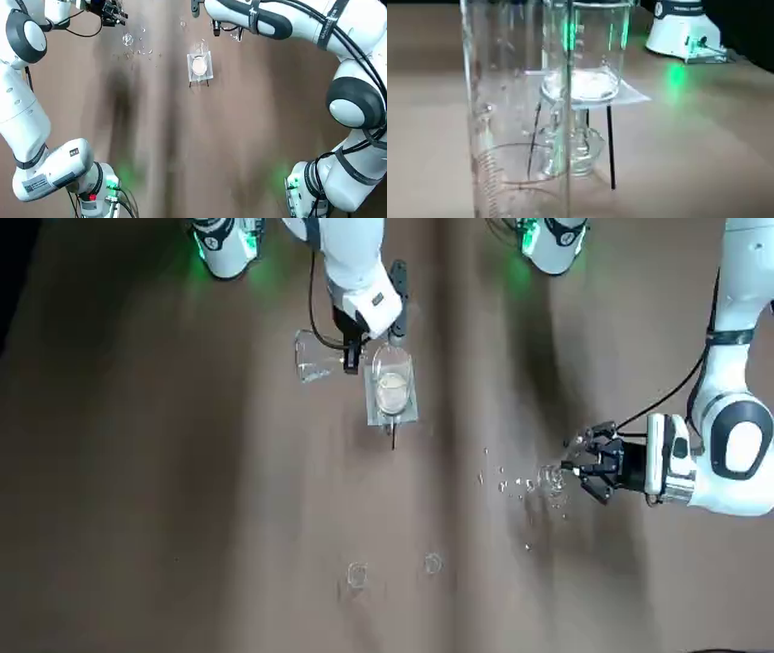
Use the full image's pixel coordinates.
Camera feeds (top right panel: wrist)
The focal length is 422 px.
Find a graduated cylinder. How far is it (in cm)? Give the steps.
Location: (516, 154)
Endpoints: (471, 157), (569, 157)
Size in pixels = 569 - 471 = 98 px
True size ≈ 2.9 cm
Distance = focal length · true size / size in pixels = 422 · 2.9 / 98 = 12.5 cm
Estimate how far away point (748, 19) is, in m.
1.134
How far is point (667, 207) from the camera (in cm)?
54.4
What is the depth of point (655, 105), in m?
0.834
